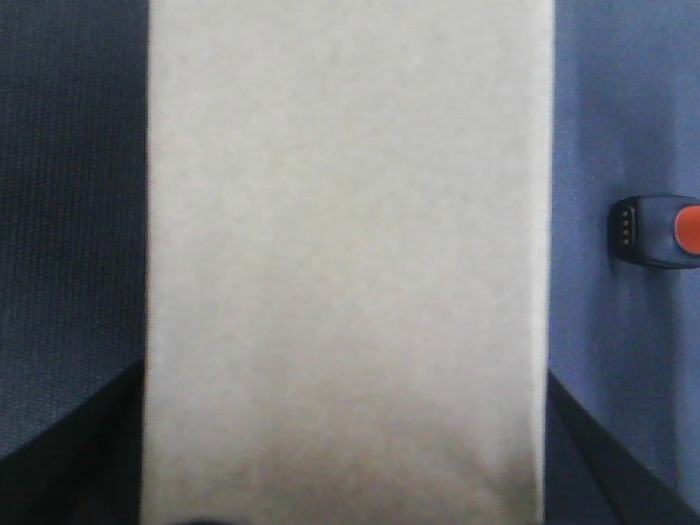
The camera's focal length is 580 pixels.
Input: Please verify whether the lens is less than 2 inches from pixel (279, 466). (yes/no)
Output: No
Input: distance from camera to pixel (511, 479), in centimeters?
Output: Roughly 7.9 centimeters
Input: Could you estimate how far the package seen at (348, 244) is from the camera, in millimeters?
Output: Roughly 79 millimeters
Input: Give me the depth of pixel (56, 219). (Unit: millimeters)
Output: Roughly 209 millimeters
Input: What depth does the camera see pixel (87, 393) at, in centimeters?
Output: Roughly 22.6 centimeters
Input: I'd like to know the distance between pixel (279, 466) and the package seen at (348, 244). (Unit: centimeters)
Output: Roughly 3.1 centimeters
